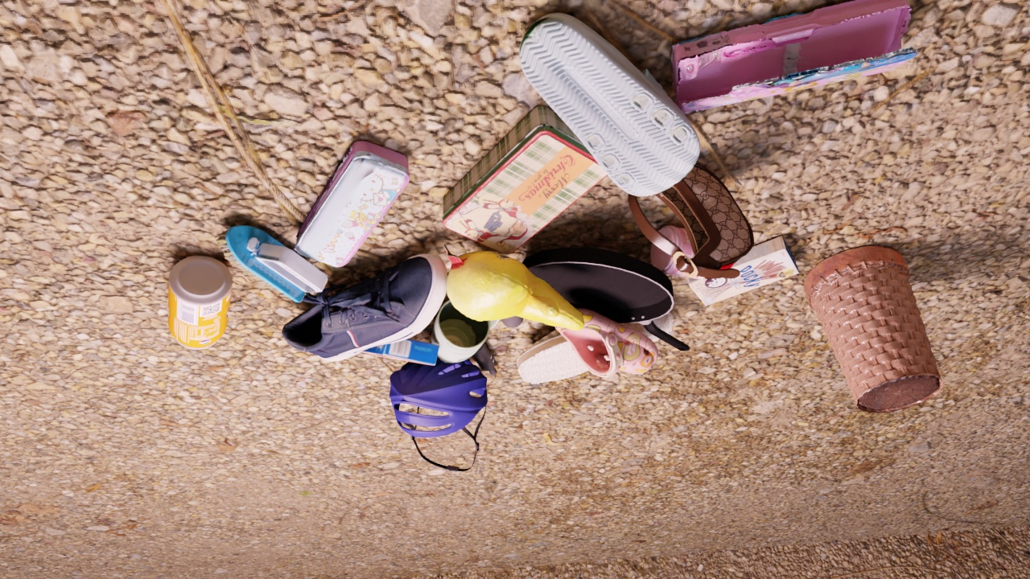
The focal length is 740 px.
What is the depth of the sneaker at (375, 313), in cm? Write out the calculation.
Opposite edges: (283, 337), (447, 274)
True size across the line of sight ≈ 24.6 cm
Size in the image = sqrt((447 - 283)^2 + (337 - 274)^2) = 176 px
Distance = focal length * true size / size in the image = 740 * 24.6 / 176 = 103.4 cm
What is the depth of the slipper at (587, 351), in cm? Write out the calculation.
Opposite edges: (517, 361), (656, 347)
True size across the line of sight ≈ 23.3 cm
Size in the image = sqrt((656 - 517)^2 + (361 - 347)^2) = 140 px
Distance = focal length * true size / size in the image = 740 * 23.3 / 140 = 123.2 cm
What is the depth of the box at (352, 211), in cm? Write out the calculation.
Opposite edges: (389, 148), (318, 262)
True size across the line of sight ≈ 16.6 cm
Size in the image = sqrt((389 - 318)^2 + (262 - 148)^2) = 134 px
Distance = focal length * true size / size in the image = 740 * 16.6 / 134 = 91.7 cm
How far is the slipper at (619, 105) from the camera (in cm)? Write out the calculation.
Opposite edges: (540, 19), (677, 182)
True size across the line of sight ≈ 22.6 cm
Size in the image = sqrt((677 - 540)^2 + (182 - 19)^2) = 213 px
Distance = focal length * true size / size in the image = 740 * 22.6 / 213 = 78.5 cm
